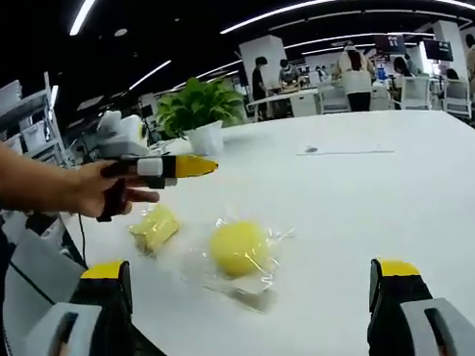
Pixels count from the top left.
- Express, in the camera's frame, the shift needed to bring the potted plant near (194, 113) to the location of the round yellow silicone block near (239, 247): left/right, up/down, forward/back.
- right by 204 millimeters; down by 331 millimeters; back by 496 millimeters
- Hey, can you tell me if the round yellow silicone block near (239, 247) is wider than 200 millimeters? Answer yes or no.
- no
